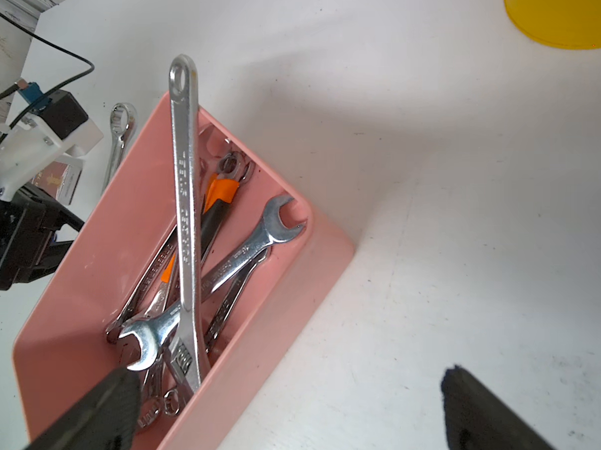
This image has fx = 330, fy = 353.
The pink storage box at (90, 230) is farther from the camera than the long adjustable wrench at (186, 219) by 39mm.
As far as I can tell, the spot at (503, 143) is 202mm from the camera.
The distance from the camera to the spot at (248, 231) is 269mm.
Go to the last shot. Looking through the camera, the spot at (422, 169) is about 220mm away.
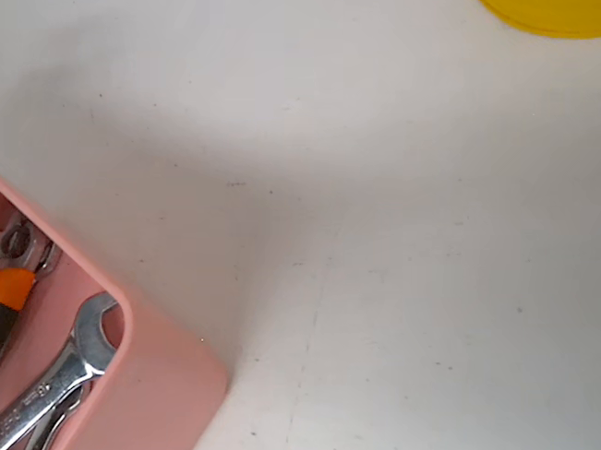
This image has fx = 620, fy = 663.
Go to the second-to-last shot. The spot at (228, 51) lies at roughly 328mm from the camera.
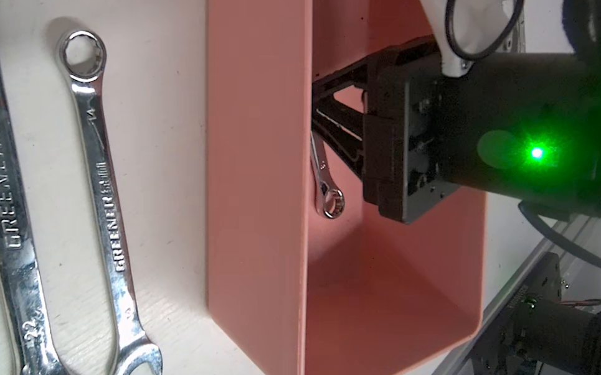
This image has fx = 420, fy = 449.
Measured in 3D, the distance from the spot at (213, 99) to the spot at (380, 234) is 159mm.
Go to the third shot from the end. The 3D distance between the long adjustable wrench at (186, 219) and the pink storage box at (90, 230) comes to 101mm.
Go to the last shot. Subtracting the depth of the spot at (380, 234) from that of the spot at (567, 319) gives 194mm.
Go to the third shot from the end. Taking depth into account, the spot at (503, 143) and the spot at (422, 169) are 45mm apart.
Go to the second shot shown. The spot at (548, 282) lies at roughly 220mm from the camera.
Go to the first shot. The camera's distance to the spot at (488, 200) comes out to 200mm.
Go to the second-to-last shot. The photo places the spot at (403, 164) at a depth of 249mm.
